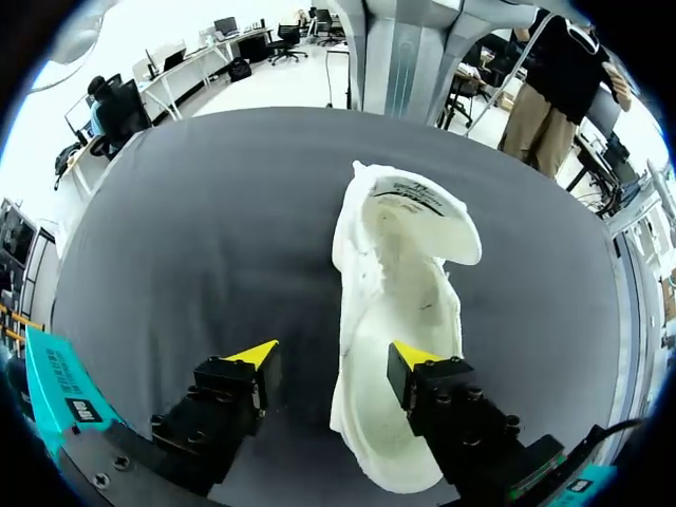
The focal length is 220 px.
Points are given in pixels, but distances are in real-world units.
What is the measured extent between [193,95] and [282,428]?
163.02 inches

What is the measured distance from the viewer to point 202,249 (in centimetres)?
24.8

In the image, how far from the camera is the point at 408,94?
514 millimetres

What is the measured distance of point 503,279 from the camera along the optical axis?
0.225 m

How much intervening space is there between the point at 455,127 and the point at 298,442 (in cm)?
238.7

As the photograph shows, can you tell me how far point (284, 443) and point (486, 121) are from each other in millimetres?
3094

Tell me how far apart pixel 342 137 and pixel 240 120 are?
0.775ft

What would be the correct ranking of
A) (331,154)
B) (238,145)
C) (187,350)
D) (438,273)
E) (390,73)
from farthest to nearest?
(390,73) → (238,145) → (331,154) → (187,350) → (438,273)

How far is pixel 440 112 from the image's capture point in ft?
2.029

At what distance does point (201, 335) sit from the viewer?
205 mm

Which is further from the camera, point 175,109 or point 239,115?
point 175,109

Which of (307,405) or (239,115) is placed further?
(239,115)

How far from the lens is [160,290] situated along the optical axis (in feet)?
0.739

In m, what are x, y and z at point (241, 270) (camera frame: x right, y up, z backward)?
(-0.107, -0.014, -0.236)

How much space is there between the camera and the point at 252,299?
0.222 meters

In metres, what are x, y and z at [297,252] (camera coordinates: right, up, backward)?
(-0.043, 0.007, -0.244)

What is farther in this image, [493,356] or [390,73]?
[390,73]

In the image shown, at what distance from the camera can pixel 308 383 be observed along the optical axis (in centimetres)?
18.7

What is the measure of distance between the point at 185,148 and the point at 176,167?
6.4 centimetres

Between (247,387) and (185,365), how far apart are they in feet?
0.648

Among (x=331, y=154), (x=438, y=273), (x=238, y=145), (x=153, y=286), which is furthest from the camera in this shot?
(x=238, y=145)

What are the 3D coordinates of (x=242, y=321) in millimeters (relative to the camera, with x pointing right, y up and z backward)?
(-98, -66, -213)

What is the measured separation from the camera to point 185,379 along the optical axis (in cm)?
18.2
